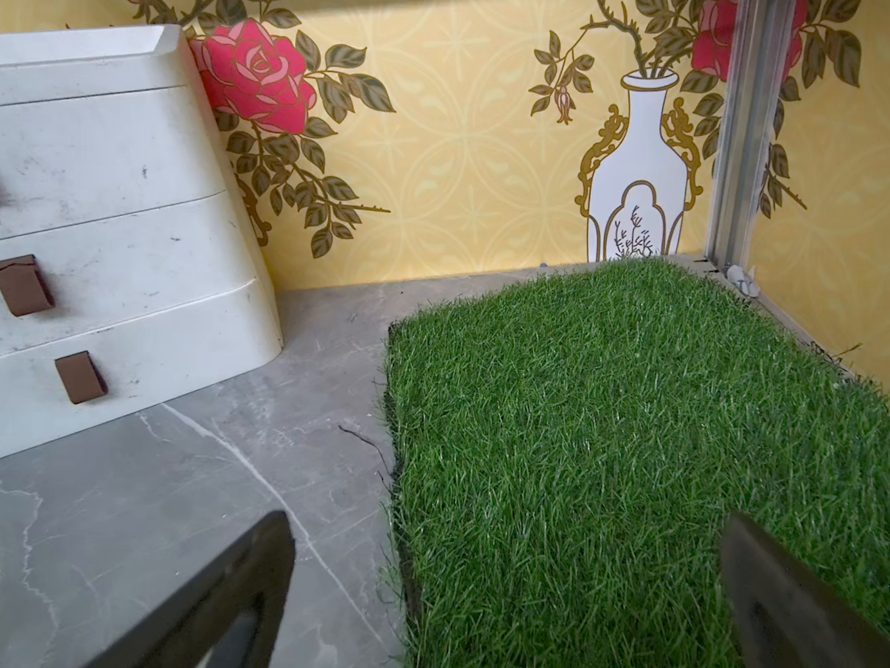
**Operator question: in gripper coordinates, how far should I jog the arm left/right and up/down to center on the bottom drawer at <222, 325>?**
Left by 25.5cm, down by 11.9cm

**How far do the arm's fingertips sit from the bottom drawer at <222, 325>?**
39.4cm

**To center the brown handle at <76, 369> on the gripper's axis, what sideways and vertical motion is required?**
Left by 34.0cm, down by 12.1cm

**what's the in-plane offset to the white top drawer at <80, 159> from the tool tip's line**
Left by 30.3cm, up by 2.5cm

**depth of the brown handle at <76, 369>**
34.5cm

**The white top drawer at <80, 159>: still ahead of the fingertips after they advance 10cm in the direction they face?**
Yes

